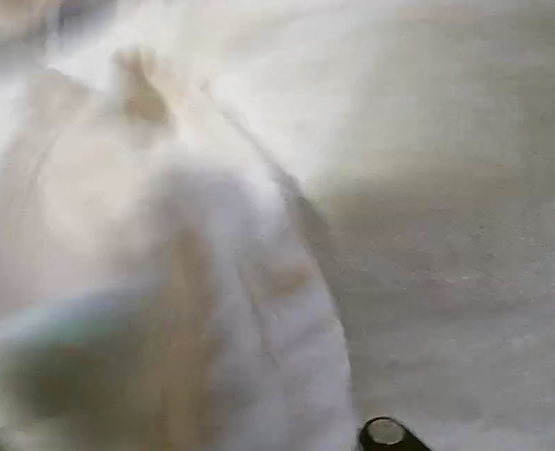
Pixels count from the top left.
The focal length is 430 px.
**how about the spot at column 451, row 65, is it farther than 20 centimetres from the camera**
No.

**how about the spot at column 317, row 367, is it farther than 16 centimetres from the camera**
No.

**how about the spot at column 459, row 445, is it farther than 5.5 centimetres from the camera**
Yes.

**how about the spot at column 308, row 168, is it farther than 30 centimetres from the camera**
No.

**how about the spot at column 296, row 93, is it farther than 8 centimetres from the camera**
Yes.

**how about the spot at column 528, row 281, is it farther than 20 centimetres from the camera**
No.

